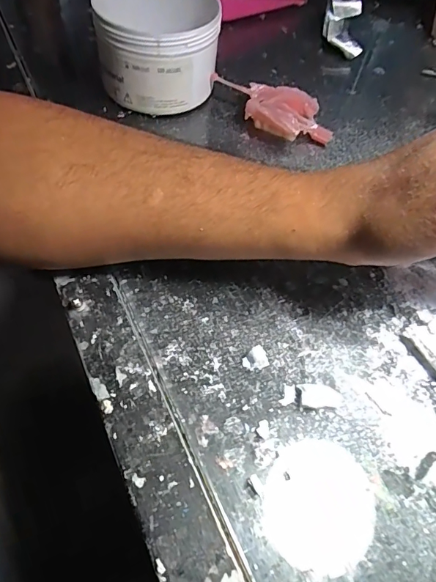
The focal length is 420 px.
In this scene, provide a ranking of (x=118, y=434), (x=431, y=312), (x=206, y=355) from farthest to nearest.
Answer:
(x=431, y=312), (x=206, y=355), (x=118, y=434)

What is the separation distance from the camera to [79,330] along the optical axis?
22.6cm

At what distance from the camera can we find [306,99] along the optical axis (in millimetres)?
345

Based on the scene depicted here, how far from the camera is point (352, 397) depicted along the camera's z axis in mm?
219

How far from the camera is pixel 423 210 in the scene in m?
0.17

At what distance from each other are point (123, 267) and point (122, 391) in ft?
0.25

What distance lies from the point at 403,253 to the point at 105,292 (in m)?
0.16

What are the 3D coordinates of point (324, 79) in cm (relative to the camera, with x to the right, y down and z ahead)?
(9.6, -19.0, 39.8)

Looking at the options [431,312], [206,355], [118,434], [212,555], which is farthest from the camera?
[431,312]

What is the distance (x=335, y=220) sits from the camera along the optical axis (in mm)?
200

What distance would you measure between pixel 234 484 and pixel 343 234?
0.12m

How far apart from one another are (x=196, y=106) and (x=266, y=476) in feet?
0.91

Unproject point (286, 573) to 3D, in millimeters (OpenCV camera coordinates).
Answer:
(29, 119, 173)

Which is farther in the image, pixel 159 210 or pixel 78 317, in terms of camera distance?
pixel 78 317

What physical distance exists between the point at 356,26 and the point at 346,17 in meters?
0.01

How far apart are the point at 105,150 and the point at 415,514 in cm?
22.5

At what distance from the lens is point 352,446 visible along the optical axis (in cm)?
20.4

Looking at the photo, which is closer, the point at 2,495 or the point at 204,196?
the point at 204,196

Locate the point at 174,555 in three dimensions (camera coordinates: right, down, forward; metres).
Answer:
(-0.018, 0.112, 0.172)

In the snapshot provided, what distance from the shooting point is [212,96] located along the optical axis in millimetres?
356

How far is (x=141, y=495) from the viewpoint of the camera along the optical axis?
18.4 centimetres

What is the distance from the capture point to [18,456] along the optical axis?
0.39 metres

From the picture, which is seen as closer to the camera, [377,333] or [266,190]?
[266,190]
